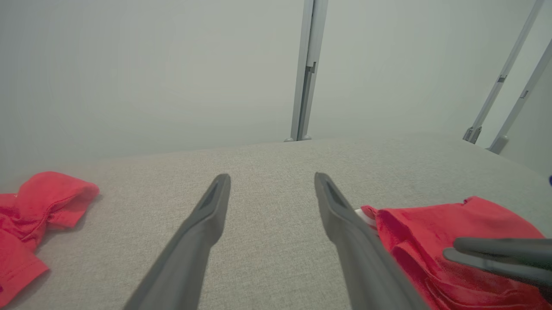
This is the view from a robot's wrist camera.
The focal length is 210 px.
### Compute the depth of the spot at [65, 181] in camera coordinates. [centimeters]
Approximately 24.1 centimeters

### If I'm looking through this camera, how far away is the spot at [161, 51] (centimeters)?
Approximately 53.6 centimeters

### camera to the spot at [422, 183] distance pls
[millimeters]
Approximately 341 millimeters

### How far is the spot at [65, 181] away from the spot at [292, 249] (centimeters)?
Approximately 27.7 centimeters

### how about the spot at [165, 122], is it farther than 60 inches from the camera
No

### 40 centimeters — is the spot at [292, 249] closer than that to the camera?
Yes

